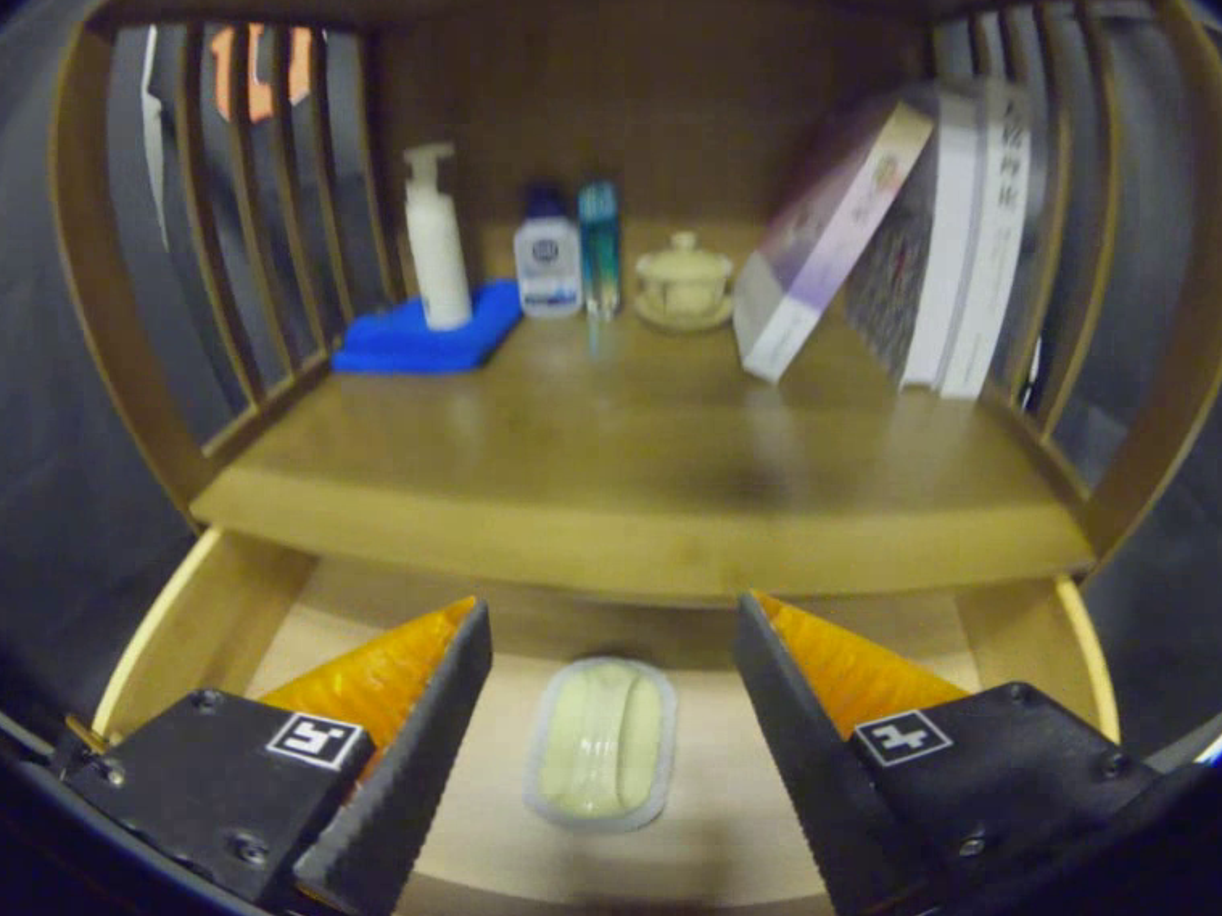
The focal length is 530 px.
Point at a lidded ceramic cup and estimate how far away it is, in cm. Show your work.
Position in the image: (681, 284)
Opposite edges: (636, 279), (731, 284)
Apparent size = sqrt((731 - 636)**2 + (284 - 279)**2) = 95 px
Real size ~ 8.0 cm
Distance = focal length * real size / apparent size = 530 * 8.0 / 95 = 44.6 cm
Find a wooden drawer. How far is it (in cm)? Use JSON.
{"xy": [206, 620], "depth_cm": 23.1}
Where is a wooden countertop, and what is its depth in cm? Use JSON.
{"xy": [630, 459], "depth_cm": 30.0}
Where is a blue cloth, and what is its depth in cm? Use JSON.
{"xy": [422, 338], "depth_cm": 40.7}
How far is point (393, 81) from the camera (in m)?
0.39
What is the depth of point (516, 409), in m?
0.35
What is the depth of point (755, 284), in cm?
41.9
